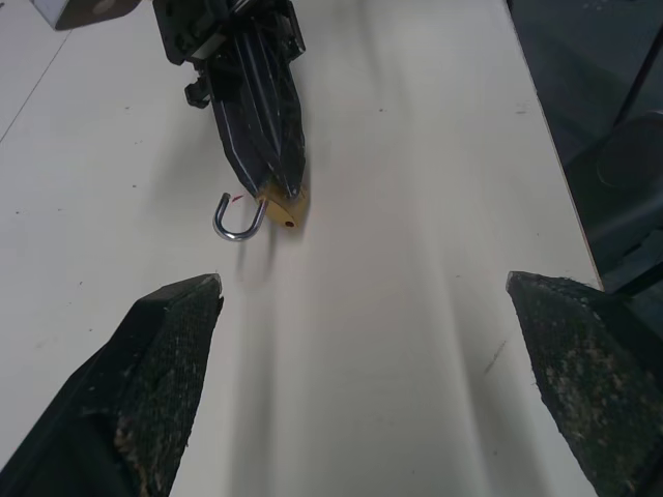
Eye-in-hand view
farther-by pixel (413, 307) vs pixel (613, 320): 9.9 cm.
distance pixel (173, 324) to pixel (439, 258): 12.7 cm.
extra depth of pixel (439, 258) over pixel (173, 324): 10.2 cm.
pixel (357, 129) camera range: 22.4 cm.
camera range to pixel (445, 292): 16.8 cm.
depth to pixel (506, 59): 22.5 cm.
